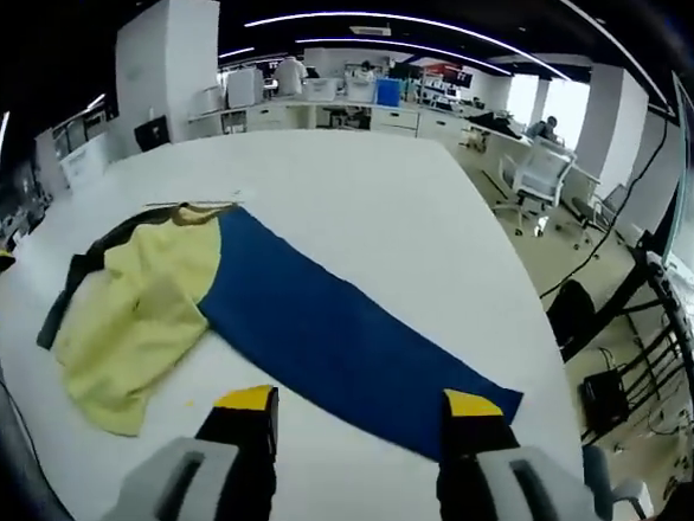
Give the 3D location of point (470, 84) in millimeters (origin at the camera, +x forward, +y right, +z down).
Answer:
(3663, 2450, -3631)

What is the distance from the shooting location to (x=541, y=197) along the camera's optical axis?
61.90 inches

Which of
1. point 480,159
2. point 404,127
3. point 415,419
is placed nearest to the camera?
point 415,419

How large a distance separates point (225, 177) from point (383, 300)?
0.463 meters

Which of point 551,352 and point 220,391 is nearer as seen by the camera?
point 220,391

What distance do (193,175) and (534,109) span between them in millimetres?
5557

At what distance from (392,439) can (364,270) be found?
182mm

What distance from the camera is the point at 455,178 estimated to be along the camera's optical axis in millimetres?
540

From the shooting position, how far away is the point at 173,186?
0.482 meters

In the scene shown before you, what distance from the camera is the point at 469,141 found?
150.81 inches

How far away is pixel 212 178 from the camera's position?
19.59 inches

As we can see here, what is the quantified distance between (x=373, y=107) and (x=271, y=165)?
1.693 meters

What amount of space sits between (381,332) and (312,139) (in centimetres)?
70.9

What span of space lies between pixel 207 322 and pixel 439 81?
5582mm

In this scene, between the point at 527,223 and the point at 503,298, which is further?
the point at 527,223

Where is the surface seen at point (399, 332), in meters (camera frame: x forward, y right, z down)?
(0.219, 0.049, 0.066)

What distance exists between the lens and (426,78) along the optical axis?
160.29 inches

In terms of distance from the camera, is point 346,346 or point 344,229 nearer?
point 346,346

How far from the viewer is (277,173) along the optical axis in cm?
50.3

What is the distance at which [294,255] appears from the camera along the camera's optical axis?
0.294 metres

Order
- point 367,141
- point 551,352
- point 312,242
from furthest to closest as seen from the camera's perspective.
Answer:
point 367,141
point 312,242
point 551,352

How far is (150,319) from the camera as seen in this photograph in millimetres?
208

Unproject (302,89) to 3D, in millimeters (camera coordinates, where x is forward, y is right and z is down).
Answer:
(3537, -786, -2982)
